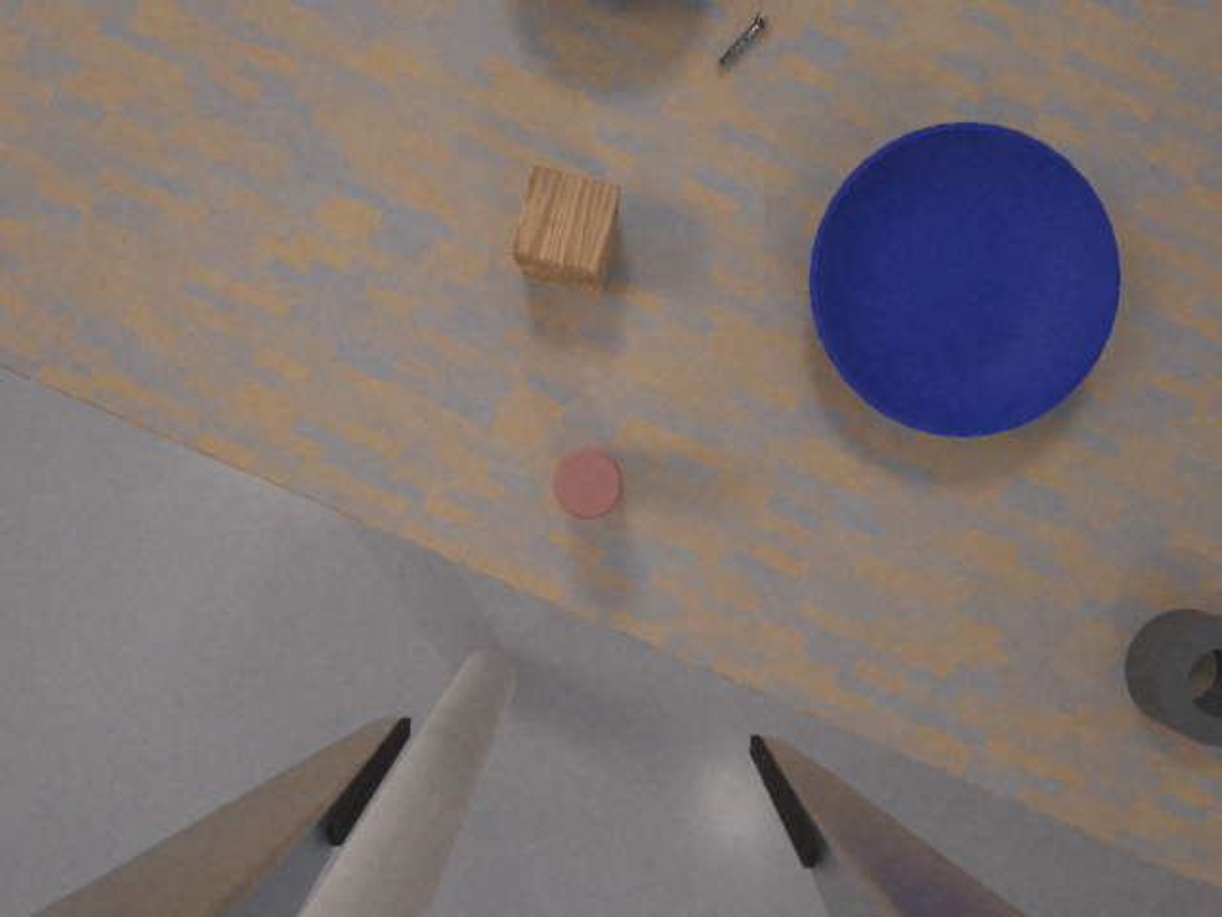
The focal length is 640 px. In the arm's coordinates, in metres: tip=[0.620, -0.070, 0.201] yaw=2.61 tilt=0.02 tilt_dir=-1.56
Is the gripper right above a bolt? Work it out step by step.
Bolt: pixel (743, 39)
Where the gripper would land: (593, 582)
Offset right in the image ≈ 0.055 m
Offset up in the image ≈ 0.261 m
Image right, in the arm's axes = (cos(yaw), sin(yaw)) = (cos(2.61), sin(2.61)) = (-0.862, 0.507)
Image up, in the arm's axes = (-sin(yaw), cos(yaw)) = (-0.507, -0.862)
Move = offset right * image right + offset up * image up = 0.055 * (-0.862, 0.507) + 0.261 * (-0.507, -0.862) = (-0.180, -0.197) m
Target = tip + move = (0.620, -0.070) + (-0.180, -0.197) = (0.440, -0.267) m
Length of the move = sqrt((-0.180)^2 + (-0.197)^2) = 0.267 m
Lined up (within 0.02 m)? 0.267 >= 0.02, so no
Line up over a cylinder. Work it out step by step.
Cylinder: pixel (587, 484)
Where the gripper would land: (593, 582)
Offset right in the image ≈ -0.004 m
Offset up in the image ≈ 0.051 m
Image right, in the arm's axes = (cos(yaw), sin(yaw)) = (cos(2.61), sin(2.61)) = (-0.862, 0.507)
Image up, in the arm's axes = (-sin(yaw), cos(yaw)) = (-0.507, -0.862)
Move = offset right * image right + offset up * image up = -0.004 * (-0.862, 0.507) + 0.051 * (-0.507, -0.862) = (-0.022, -0.046) m
Target = tip + move = (0.620, -0.070) + (-0.022, -0.046) = (0.598, -0.116) m
Length of the move = sqrt((-0.022)^2 + (-0.046)^2) = 0.051 m
Lined up to begin with (within 0.02 m)? 0.051 >= 0.02, so no
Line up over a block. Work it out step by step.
Block: pixel (566, 230)
Where the gripper would land: (593, 582)
Offset right in the image ≈ -0.020 m
Offset up in the image ≈ 0.156 m
Image right, in the arm's axes = (cos(yaw), sin(yaw)) = (cos(2.61), sin(2.61)) = (-0.862, 0.507)
Image up, in the arm's axes = (-sin(yaw), cos(yaw)) = (-0.507, -0.862)
Move = offset right * image right + offset up * image up = -0.020 * (-0.862, 0.507) + 0.156 * (-0.507, -0.862) = (-0.062, -0.145) m
Target = tip + move = (0.620, -0.070) + (-0.062, -0.145) = (0.558, -0.215) m
Length of the move = sqrt((-0.062)^2 + (-0.145)^2) = 0.158 m
Lined up to begin with (within 0.02 m)? 0.158 >= 0.02, so no
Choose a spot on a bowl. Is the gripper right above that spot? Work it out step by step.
Bowl: pixel (965, 279)
Where the gripper would land: (593, 582)
Offset right in the image ≈ 0.169 m
Offset up in the image ≈ 0.155 m
Image right, in the arm's axes = (cos(yaw), sin(yaw)) = (cos(2.61), sin(2.61)) = (-0.862, 0.507)
Image up, in the arm's axes = (-sin(yaw), cos(yaw)) = (-0.507, -0.862)
Move = offset right * image right + offset up * image up = 0.169 * (-0.862, 0.507) + 0.155 * (-0.507, -0.862) = (-0.224, -0.048) m
Target = tip + move = (0.620, -0.070) + (-0.224, -0.048) = (0.396, -0.118) m
Length of the move = sqrt((-0.224)^2 + (-0.048)^2) = 0.229 m
Lined up (within 0.02 m)? 0.229 >= 0.02, so no
